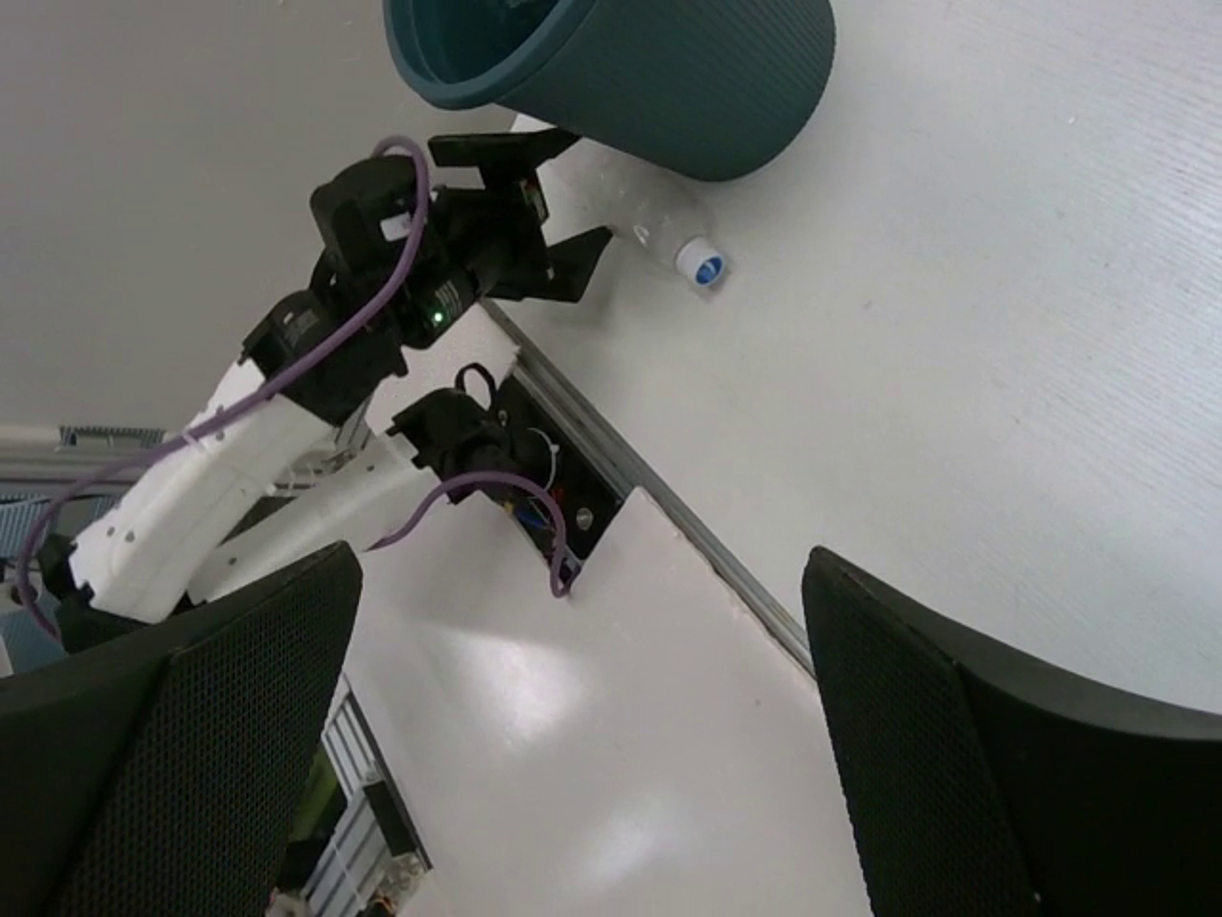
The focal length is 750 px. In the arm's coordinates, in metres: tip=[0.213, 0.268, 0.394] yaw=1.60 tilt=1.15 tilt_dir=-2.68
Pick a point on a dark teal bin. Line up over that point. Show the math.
Dark teal bin: pixel (701, 86)
Where the gripper would land: (1046, 546)
Offset right in the picture ~ -0.150 m
Offset up in the picture ~ 0.281 m
Picture right, in the arm's axes = (cos(yaw), sin(yaw)) = (cos(1.60), sin(1.60)) = (-0.029, 1.000)
Picture up, in the arm's axes = (-sin(yaw), cos(yaw)) = (-1.000, -0.029)
Move = offset right * picture right + offset up * picture up = -0.150 * (-0.029, 1.000) + 0.281 * (-1.000, -0.029) = (-0.277, -0.158) m
Target = tip + move = (0.213, 0.268) + (-0.277, -0.158) = (-0.064, 0.110) m
Distance to move = sqrt((-0.277)**2 + (-0.158)**2) = 0.319 m
Lined up before moving (within 0.02 m)? 0.319 >= 0.02, so no
